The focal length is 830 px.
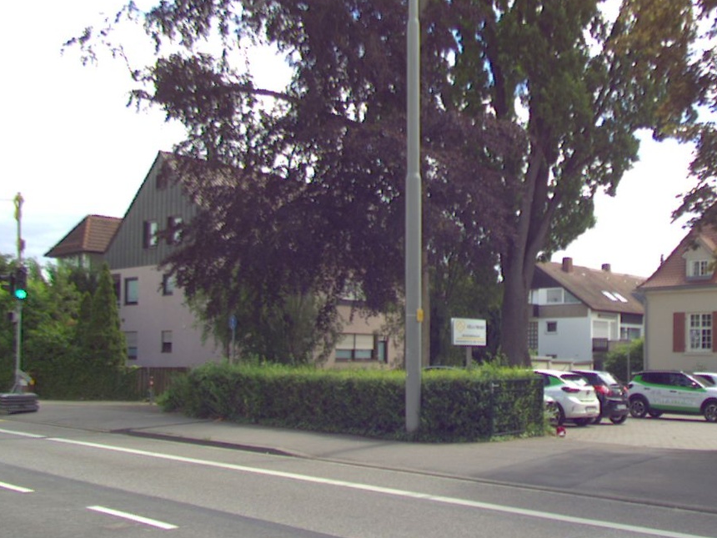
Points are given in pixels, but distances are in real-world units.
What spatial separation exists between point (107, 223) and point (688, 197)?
4427 centimetres

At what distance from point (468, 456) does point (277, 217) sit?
508 inches

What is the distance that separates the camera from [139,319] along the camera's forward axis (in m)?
44.1

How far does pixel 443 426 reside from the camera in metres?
14.8

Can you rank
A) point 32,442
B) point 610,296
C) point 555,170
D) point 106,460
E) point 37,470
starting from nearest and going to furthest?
point 37,470 → point 106,460 → point 32,442 → point 555,170 → point 610,296

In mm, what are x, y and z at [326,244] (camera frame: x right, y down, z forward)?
(-860, -643, 23540)

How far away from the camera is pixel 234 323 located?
26.0 m

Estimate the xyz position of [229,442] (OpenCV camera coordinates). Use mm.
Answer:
(-2457, 3252, 16172)

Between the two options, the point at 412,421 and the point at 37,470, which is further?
the point at 412,421

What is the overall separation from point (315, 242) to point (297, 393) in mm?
7040

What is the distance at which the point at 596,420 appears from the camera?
20767 millimetres

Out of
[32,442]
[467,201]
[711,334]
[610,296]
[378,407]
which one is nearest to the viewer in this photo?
[378,407]

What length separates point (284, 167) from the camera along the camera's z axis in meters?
30.0

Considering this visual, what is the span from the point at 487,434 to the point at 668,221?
192 inches

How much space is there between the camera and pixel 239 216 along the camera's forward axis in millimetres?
23743

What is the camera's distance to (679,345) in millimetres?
36733

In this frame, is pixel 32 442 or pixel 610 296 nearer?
pixel 32 442

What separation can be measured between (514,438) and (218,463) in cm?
528

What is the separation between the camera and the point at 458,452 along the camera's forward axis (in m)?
13.9

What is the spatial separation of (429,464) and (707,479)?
4.21 metres

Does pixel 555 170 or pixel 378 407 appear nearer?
pixel 378 407

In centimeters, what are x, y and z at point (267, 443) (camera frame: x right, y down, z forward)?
(-169, 320, 1577)

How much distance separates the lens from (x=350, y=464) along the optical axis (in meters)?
13.1
